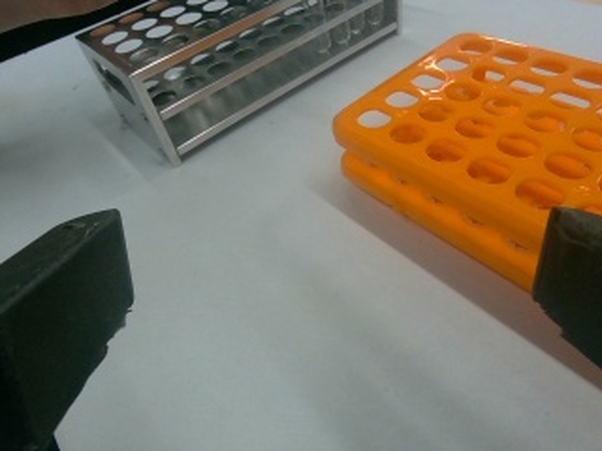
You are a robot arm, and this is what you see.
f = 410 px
* **orange rack position in the image:** (544, 132)
* **the spot at (162, 138) depth:** 0.277 m
* **Distance (the spot at (358, 132), the spot at (444, 271)):** 0.082 m
* **depth to the metal rack located at (224, 64):** 0.287 m
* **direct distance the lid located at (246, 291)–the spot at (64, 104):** No lid visible
